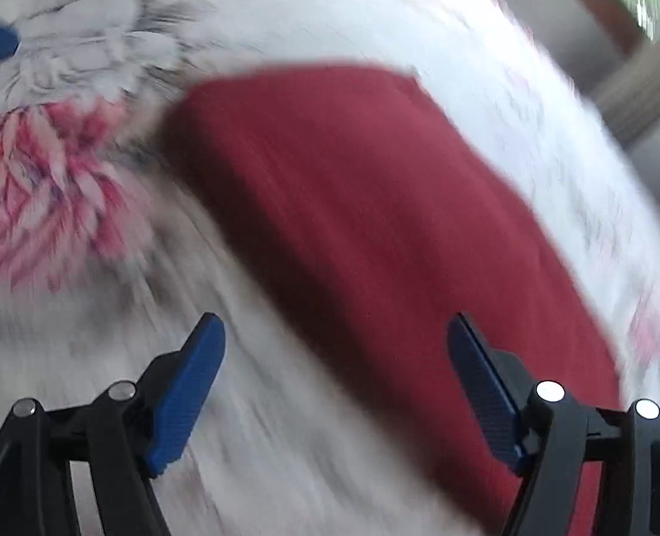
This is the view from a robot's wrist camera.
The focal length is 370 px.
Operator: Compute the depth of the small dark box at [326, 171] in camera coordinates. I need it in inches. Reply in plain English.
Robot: This image doesn't seem to have a small dark box in it.
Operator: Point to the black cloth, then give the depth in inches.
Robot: No black cloth in view, so I can't say.
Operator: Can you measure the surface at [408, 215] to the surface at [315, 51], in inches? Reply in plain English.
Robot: Measured in 3D, the distance from the surface at [408, 215] to the surface at [315, 51] is 6.6 inches.
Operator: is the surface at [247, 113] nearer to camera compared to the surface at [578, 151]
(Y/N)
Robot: Y
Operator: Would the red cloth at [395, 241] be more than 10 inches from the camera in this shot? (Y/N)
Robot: N
